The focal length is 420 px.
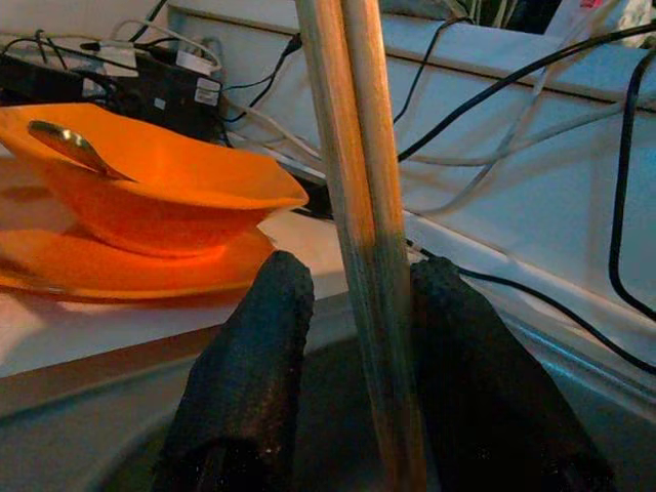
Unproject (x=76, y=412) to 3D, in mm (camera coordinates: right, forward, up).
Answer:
(-86, 141, -58)

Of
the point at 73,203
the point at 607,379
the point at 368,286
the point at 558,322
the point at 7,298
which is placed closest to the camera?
the point at 368,286

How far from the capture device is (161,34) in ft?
2.44

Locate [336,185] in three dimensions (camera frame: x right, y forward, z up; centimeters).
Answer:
(0.2, 8.7, 1.2)

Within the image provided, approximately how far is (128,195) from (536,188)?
1.155 feet

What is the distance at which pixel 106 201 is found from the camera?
0.667ft

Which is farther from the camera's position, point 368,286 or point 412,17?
point 412,17

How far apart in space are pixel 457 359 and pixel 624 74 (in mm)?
372

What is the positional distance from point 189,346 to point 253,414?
14.6 cm

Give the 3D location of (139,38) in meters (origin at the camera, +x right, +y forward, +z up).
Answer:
(-0.329, 0.716, 0.354)

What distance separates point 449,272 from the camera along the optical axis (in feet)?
0.31

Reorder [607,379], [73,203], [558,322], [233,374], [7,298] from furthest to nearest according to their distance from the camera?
[558,322] > [607,379] > [73,203] > [7,298] > [233,374]

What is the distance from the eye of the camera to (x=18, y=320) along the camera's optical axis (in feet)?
0.57

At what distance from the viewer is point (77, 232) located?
0.839 ft

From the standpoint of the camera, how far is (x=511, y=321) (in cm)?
34.4

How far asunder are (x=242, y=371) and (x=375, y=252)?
0.125ft

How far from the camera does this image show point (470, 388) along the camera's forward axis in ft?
0.22

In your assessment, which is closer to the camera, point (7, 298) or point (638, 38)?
point (7, 298)

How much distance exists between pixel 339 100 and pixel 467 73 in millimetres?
387

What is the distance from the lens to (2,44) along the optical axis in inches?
23.32

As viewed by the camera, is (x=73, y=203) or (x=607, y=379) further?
(x=607, y=379)

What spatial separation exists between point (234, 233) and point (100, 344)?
4.05 inches

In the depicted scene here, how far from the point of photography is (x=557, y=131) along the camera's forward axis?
0.34 meters
